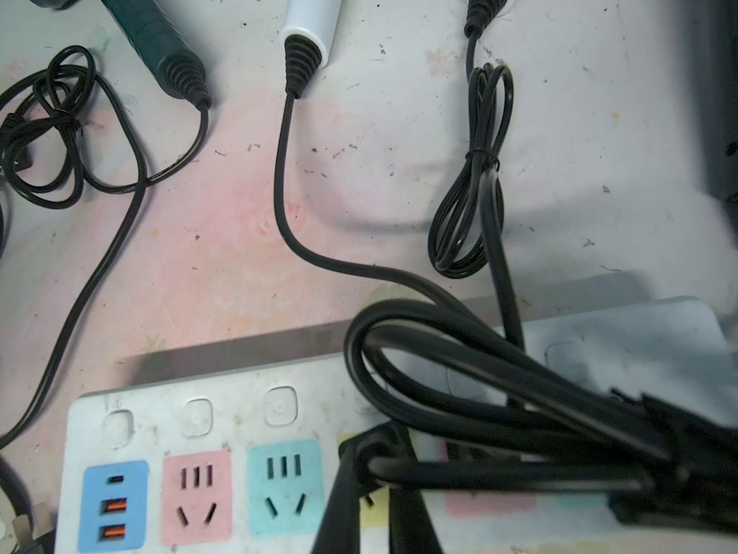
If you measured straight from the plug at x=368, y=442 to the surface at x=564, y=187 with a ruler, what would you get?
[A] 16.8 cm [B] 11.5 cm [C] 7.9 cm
A
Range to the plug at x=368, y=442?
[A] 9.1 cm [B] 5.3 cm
A
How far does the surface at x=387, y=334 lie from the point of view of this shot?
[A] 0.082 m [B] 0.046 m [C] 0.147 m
A
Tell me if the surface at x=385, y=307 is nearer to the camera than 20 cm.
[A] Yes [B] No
A
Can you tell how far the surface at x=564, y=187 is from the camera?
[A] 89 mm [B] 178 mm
B
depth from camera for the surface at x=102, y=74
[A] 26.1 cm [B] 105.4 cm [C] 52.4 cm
A
